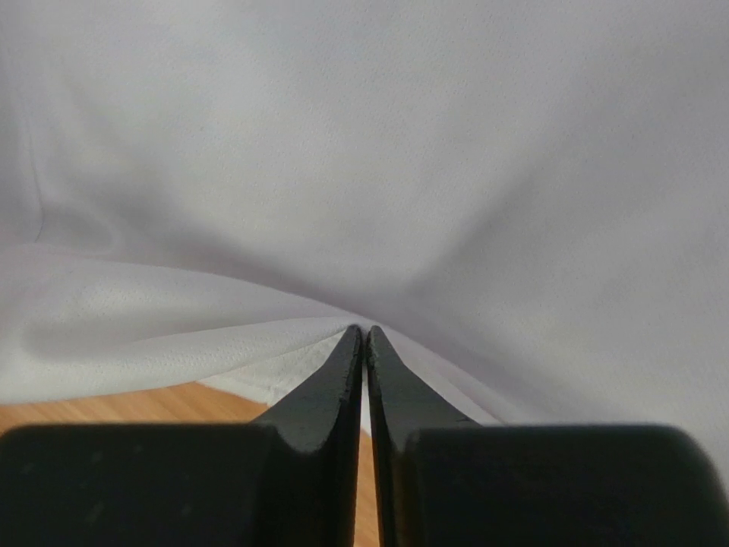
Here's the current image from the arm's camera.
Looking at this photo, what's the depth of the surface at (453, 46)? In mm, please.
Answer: 136 mm
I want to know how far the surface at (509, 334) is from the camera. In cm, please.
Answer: 16 cm
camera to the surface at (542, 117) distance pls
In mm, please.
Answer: 138 mm
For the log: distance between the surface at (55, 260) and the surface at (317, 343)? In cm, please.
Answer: 11 cm
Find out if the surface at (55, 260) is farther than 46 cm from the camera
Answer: nope
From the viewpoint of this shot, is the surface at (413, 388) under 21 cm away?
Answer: yep
